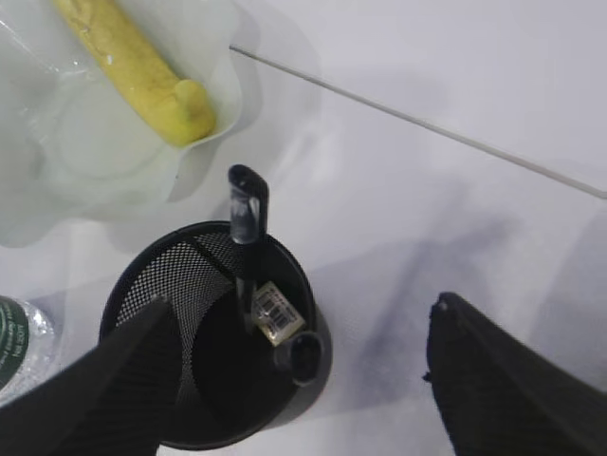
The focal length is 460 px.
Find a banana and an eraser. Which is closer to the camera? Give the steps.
Banana: at (133, 66), depth: about 31.7 cm
Eraser: at (276, 313), depth: about 26.1 cm
Depths: 26.1 < 31.7
Closer: eraser
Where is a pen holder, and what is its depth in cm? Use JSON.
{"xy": [190, 275], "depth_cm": 22.7}
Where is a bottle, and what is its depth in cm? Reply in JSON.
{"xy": [14, 342], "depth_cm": 24.9}
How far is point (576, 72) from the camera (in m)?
0.304
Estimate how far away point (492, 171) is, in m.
0.288
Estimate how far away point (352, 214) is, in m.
0.292
